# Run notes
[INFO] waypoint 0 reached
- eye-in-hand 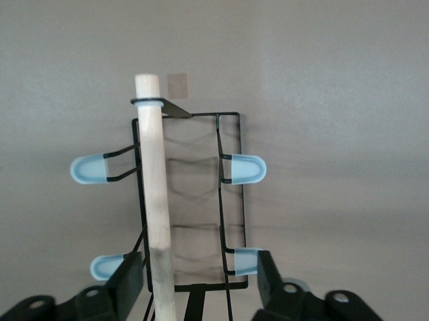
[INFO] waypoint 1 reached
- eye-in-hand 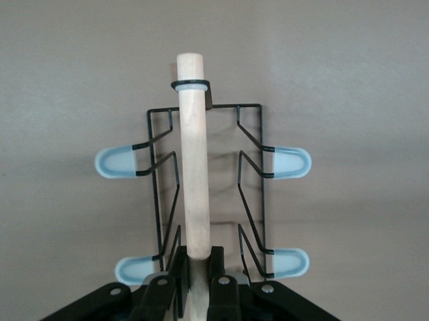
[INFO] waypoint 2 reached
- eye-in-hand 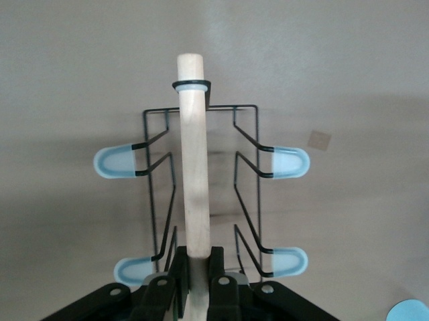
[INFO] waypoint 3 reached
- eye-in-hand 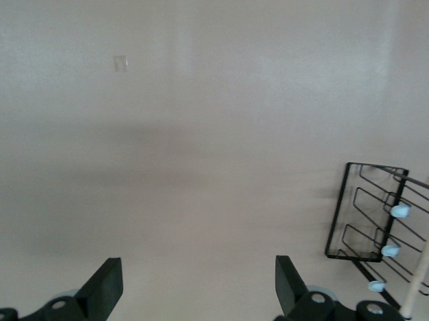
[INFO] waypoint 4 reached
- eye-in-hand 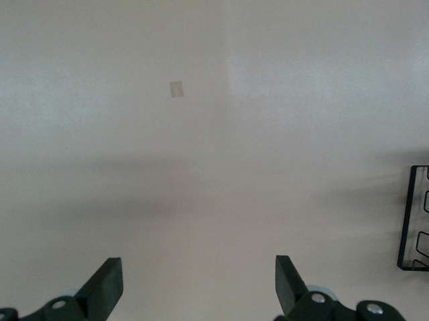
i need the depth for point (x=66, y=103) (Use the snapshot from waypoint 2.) 312 millimetres
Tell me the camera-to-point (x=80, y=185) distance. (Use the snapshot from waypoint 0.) 336 millimetres
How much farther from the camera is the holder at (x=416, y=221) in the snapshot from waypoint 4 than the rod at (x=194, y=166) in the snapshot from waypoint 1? 402 millimetres
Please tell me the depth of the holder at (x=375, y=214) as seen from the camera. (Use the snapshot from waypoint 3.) 571 millimetres
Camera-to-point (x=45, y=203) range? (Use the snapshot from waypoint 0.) 340 millimetres
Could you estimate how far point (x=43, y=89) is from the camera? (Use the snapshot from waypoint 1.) 305 millimetres
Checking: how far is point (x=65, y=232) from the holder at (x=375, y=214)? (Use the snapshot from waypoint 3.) 693 millimetres
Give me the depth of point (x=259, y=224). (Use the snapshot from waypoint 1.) 324 millimetres
